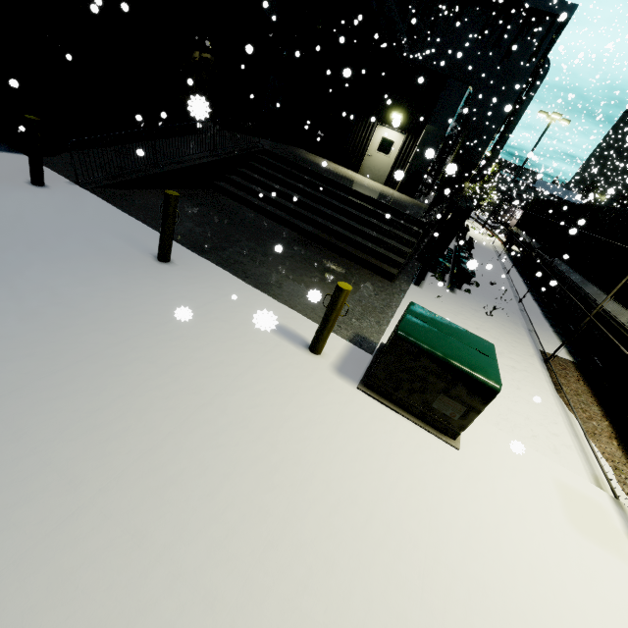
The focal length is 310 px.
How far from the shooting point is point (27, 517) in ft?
6.80

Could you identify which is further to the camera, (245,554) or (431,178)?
(431,178)

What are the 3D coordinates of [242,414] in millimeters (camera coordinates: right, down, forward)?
(-756, 1069, 3336)

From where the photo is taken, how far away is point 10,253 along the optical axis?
415 centimetres

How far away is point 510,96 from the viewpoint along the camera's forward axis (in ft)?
82.3

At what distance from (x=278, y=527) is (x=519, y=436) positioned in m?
4.37

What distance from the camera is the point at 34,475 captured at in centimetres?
229

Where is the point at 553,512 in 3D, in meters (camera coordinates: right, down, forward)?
(2.85, 2.36, 3.74)

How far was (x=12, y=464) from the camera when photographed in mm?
2291

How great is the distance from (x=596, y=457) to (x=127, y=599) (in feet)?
21.5

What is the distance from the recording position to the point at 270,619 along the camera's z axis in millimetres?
2084

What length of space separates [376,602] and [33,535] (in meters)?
2.42

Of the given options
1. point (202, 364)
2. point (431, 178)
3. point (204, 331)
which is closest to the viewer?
point (202, 364)

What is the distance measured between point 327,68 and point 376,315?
15.3 meters

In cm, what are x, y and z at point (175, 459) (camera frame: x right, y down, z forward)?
(-120, 126, 271)

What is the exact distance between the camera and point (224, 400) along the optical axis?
134 inches

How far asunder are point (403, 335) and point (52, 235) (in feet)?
17.9

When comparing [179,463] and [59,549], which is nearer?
[59,549]

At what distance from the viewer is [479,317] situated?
30.4ft

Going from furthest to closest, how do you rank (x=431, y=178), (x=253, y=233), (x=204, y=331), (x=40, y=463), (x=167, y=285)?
1. (x=431, y=178)
2. (x=253, y=233)
3. (x=167, y=285)
4. (x=204, y=331)
5. (x=40, y=463)

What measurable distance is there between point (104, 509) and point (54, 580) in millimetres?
416

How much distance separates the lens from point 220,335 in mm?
4277

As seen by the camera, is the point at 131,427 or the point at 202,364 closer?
the point at 131,427
